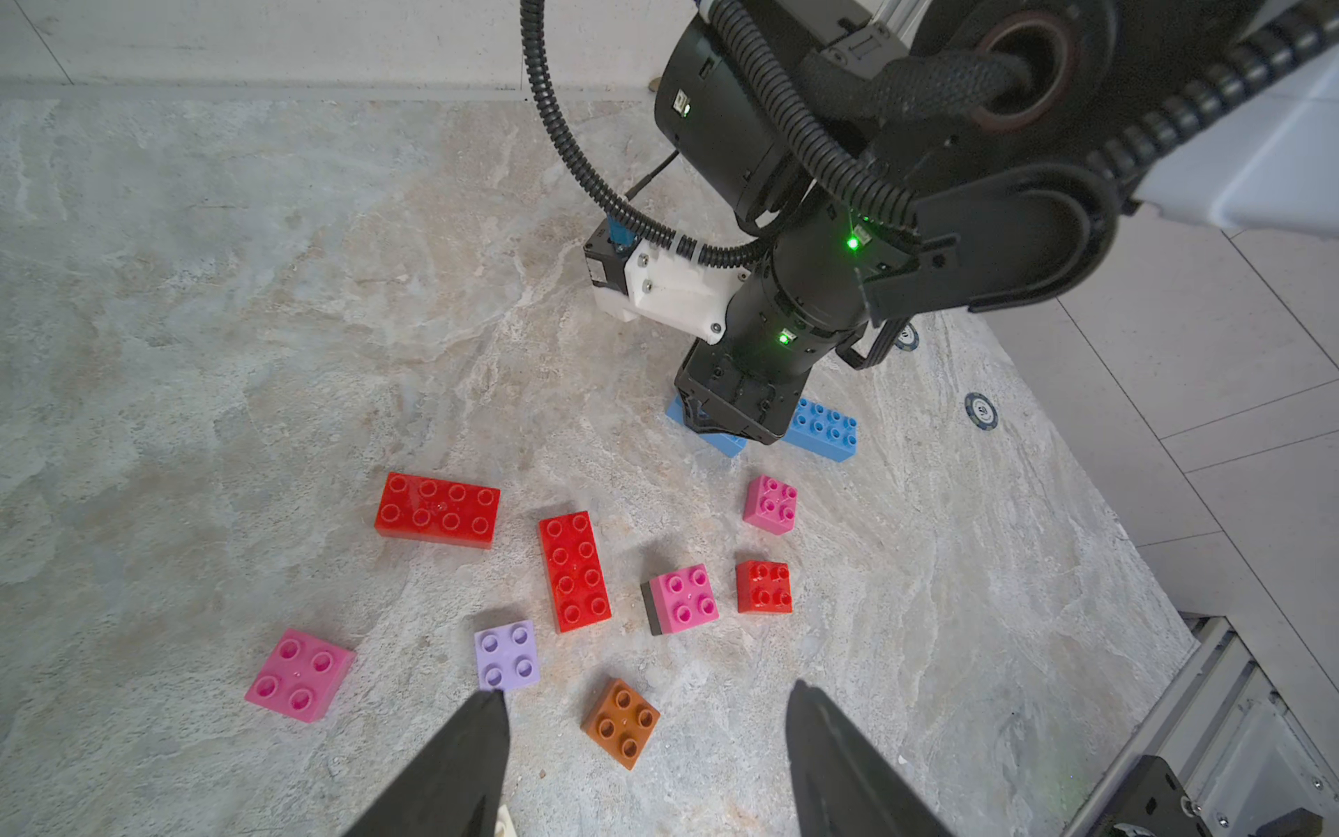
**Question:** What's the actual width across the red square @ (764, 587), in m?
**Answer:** about 0.037 m

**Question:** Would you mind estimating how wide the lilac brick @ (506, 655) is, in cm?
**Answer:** about 3.0 cm

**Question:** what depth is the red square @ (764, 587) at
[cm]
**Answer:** about 31.7 cm

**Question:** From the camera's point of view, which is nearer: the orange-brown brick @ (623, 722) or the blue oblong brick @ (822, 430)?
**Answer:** the orange-brown brick

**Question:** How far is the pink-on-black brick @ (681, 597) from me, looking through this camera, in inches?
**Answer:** about 11.4 in

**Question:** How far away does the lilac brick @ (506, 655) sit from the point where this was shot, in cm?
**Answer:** about 24.9 cm

